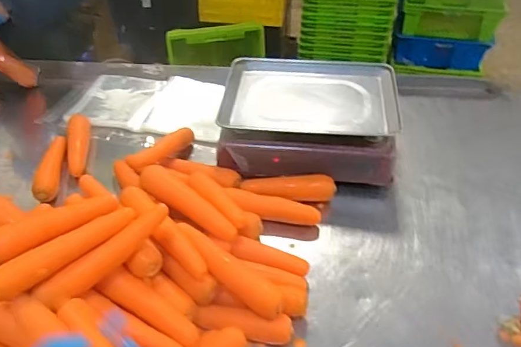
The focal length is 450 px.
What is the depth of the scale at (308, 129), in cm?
91.4
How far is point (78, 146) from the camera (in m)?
0.919
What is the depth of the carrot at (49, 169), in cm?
89.0
